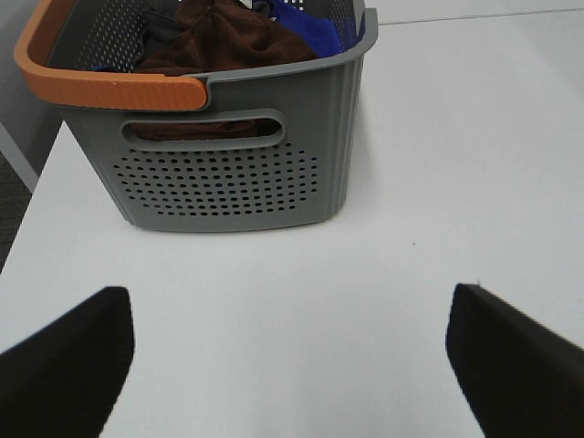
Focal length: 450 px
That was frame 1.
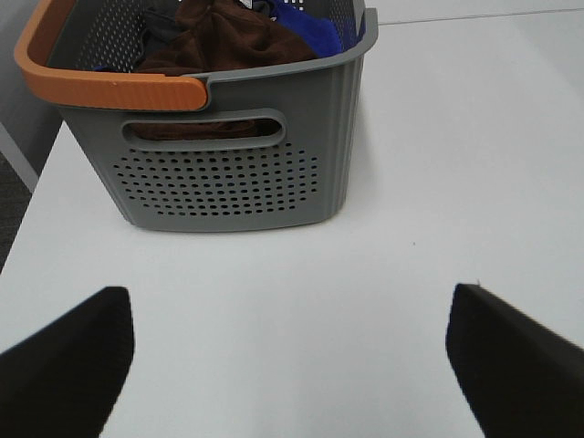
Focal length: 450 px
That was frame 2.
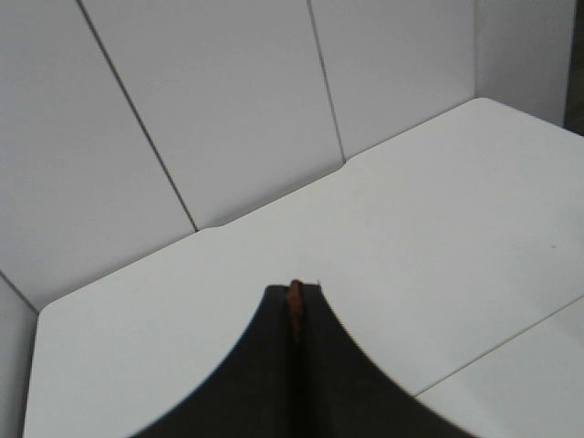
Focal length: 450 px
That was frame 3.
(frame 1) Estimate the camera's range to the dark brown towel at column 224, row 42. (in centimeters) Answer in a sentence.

It's about 42.8 centimeters away.

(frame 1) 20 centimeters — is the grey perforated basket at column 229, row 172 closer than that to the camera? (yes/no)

no

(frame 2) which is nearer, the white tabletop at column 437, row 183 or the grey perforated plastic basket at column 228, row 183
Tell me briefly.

Closer: the grey perforated plastic basket

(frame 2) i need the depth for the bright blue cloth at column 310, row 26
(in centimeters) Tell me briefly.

About 56.9 centimeters from the camera.

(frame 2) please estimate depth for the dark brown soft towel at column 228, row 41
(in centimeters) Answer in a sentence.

I'd say 42.7 centimeters.

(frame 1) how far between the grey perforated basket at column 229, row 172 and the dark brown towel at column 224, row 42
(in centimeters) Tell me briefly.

approx 13.9 centimeters

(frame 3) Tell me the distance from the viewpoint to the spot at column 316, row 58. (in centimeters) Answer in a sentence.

The depth is 96.5 centimeters.

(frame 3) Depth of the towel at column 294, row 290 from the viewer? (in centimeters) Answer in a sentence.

That's 11.1 centimeters.

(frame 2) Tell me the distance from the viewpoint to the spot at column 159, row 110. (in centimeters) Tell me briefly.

Estimated at 31.4 centimeters.

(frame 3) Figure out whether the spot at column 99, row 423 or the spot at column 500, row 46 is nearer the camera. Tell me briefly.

The spot at column 99, row 423, I think.

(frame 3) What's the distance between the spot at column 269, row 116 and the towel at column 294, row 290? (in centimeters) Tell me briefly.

Approximately 90.1 centimeters.

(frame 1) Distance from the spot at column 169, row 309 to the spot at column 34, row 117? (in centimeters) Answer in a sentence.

My estimate is 41.3 centimeters.

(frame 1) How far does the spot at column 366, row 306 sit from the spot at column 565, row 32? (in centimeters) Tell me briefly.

Just about 54.8 centimeters.

